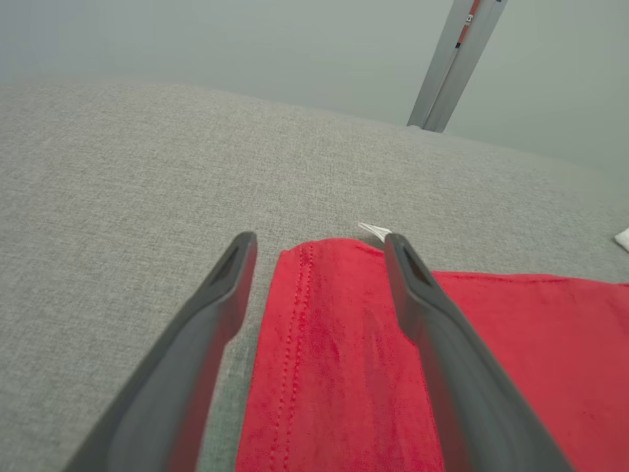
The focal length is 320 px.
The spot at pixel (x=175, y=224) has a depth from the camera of 172 millimetres.
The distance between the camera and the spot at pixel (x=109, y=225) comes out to 165 millimetres.
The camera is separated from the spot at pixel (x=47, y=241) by 153 millimetres.
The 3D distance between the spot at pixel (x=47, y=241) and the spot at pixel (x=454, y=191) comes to 253 millimetres.
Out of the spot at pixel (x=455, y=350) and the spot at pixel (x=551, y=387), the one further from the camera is the spot at pixel (x=551, y=387).
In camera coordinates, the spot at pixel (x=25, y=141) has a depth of 205 millimetres.
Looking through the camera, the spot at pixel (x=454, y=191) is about 236 millimetres away.
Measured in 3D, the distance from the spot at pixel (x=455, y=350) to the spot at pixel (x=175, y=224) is 151 millimetres.
